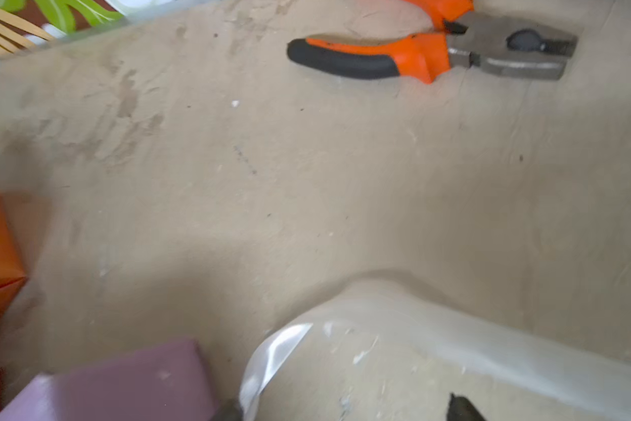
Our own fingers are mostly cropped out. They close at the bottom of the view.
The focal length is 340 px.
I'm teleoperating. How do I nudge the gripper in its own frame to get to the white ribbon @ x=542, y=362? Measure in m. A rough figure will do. right: 0.08, down: 0.02 and forward: 0.04
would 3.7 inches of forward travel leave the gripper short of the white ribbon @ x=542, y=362 nope
